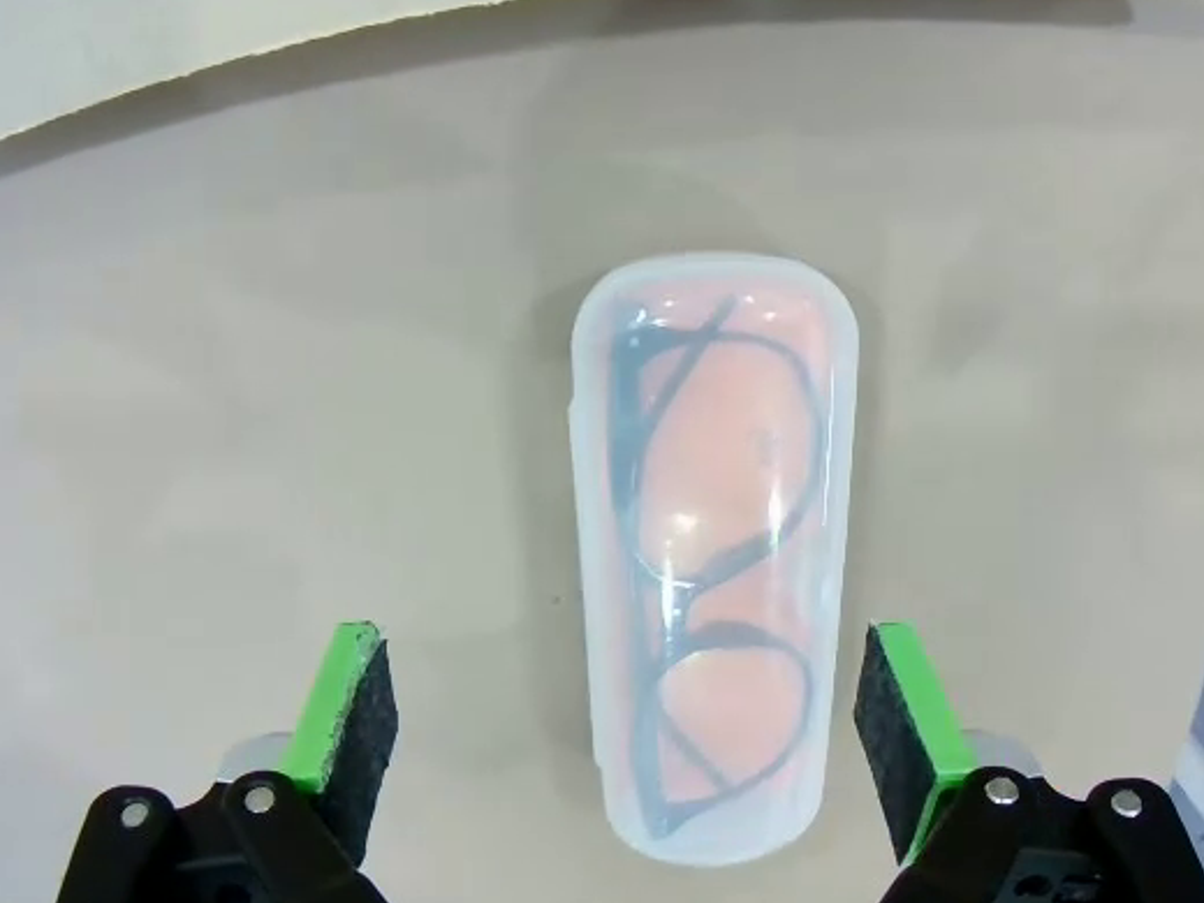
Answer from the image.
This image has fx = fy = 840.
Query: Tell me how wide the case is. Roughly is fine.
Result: 7 centimetres
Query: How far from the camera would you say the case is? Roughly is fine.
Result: 21 centimetres
